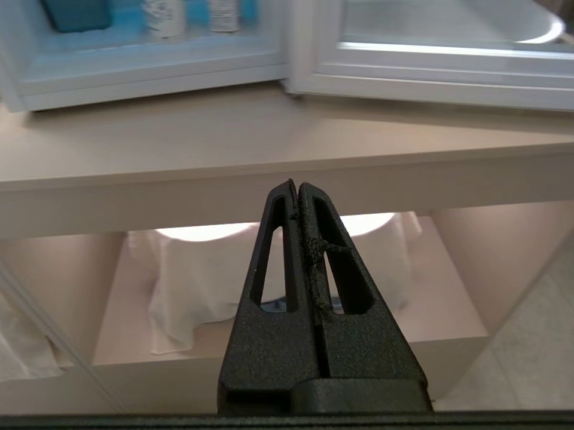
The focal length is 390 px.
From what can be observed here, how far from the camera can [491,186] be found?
0.48 m

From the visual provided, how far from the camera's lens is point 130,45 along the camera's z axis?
1.635 ft

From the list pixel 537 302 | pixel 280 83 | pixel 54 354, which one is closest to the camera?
pixel 280 83

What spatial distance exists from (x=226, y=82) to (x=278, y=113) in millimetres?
85

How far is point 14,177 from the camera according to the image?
0.40 meters

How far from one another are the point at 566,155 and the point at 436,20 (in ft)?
1.15

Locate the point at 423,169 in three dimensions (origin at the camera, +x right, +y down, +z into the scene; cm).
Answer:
(15.3, -5.1, 45.0)

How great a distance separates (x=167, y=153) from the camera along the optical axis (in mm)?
428

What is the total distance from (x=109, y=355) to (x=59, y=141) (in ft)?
1.62

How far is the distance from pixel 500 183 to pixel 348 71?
225 millimetres

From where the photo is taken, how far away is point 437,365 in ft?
2.88

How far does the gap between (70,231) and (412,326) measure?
2.167ft

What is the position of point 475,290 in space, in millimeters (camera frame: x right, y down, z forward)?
(392, 159, 836)

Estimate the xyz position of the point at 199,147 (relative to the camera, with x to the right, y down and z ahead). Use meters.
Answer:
(-0.099, -0.075, 0.435)

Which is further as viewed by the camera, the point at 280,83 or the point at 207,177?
the point at 280,83

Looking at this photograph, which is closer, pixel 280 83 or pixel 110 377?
pixel 280 83

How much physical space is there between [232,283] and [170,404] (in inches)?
16.64

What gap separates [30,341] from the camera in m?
0.72

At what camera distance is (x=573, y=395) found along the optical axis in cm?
109.6

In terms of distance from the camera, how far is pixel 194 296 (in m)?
0.74

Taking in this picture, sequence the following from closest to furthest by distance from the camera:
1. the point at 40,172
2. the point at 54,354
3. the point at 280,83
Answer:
the point at 40,172, the point at 280,83, the point at 54,354

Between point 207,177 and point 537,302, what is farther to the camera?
point 537,302

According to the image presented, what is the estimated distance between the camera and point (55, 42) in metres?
0.51
